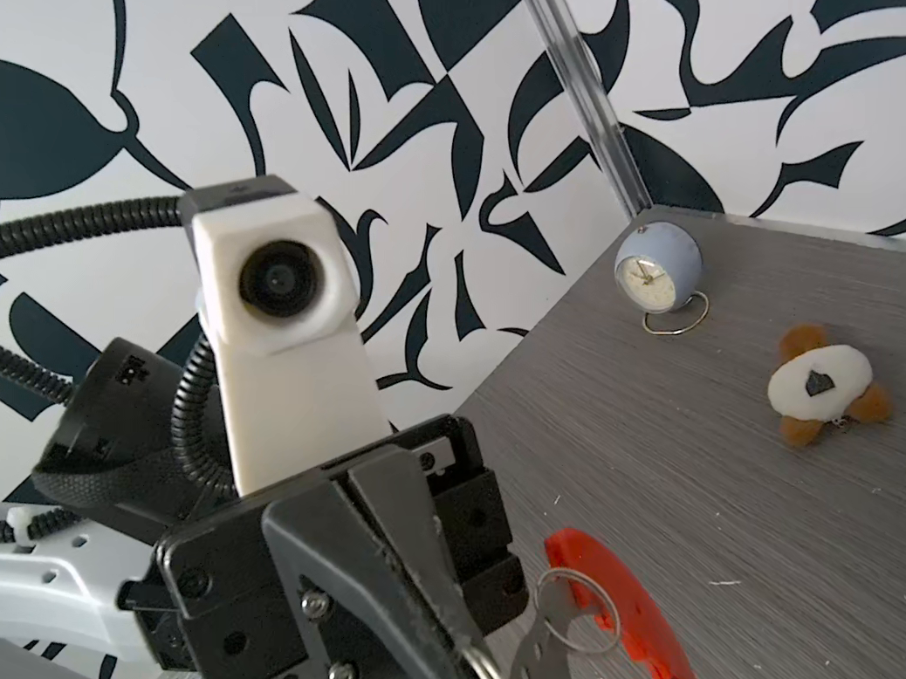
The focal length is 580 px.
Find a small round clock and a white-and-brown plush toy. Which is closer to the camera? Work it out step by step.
Small round clock: pixel (655, 268), depth ≈ 60.0 cm
White-and-brown plush toy: pixel (825, 387), depth ≈ 46.1 cm
Comparison: 46.1 < 60.0
Closer: white-and-brown plush toy
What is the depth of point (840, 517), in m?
0.43
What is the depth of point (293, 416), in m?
0.17
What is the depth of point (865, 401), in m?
0.45
